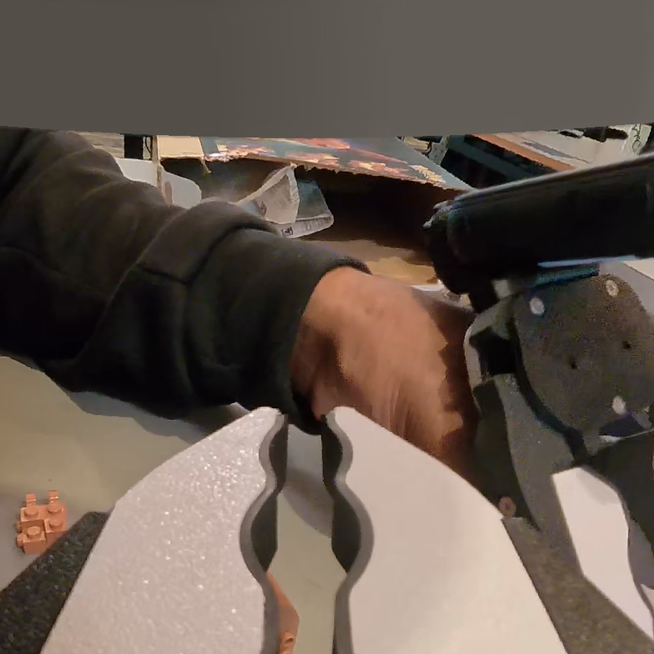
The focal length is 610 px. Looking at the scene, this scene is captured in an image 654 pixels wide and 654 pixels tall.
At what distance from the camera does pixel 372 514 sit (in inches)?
3.62

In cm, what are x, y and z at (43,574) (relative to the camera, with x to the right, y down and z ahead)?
(-3.9, 3.4, 7.7)

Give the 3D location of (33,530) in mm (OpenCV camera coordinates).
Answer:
(-109, 76, 214)

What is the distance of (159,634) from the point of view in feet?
0.224

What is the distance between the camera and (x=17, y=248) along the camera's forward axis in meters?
0.324

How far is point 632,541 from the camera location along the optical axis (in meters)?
0.222

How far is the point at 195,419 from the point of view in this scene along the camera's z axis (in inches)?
12.36

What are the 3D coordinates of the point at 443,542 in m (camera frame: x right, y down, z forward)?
(0.017, 0.032, 0.086)

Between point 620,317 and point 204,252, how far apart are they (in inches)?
6.79

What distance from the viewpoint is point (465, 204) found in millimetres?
213

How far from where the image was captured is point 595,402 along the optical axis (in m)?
0.193

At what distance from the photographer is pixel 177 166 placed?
53.5cm

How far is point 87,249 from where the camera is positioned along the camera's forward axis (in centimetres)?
31.6
